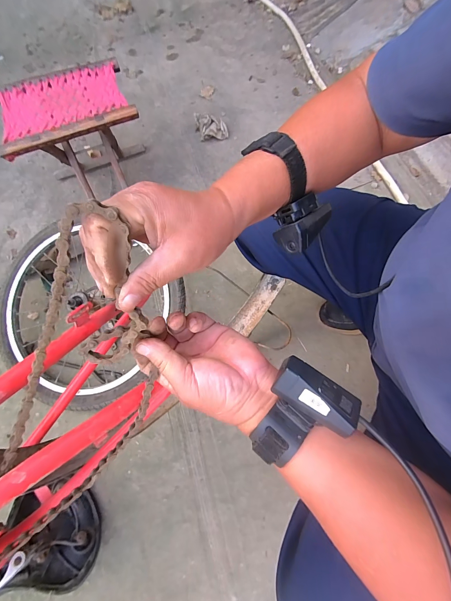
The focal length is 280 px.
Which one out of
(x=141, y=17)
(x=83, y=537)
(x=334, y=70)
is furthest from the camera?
(x=141, y=17)

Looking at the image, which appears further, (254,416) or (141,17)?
(141,17)

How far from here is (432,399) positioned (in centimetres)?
21.2

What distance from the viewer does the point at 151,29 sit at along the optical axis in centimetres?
123.6

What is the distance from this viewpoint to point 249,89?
3.417 ft

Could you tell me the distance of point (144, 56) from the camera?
116.6 cm

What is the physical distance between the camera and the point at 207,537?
59.5 centimetres

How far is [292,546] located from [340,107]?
454mm

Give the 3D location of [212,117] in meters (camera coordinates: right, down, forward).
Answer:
(-0.045, -0.655, 0.943)

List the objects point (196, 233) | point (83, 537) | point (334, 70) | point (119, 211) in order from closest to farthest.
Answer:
1. point (119, 211)
2. point (196, 233)
3. point (83, 537)
4. point (334, 70)

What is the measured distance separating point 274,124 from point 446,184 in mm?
572

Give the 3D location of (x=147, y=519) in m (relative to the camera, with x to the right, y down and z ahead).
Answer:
(-0.163, 0.454, 0.605)

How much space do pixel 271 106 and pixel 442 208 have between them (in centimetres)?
103.3

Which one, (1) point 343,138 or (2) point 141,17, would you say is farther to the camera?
(2) point 141,17

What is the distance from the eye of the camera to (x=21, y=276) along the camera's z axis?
0.69 metres

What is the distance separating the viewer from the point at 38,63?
1.18 metres

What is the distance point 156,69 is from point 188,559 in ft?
5.38

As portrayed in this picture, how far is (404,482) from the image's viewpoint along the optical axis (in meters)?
0.23

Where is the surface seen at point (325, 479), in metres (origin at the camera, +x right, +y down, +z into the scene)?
(0.080, 0.142, 0.233)

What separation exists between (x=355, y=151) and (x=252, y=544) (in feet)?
2.32

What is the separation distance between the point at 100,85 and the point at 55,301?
754 millimetres

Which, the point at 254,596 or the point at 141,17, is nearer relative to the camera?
the point at 254,596

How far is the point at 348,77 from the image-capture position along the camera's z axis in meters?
0.26
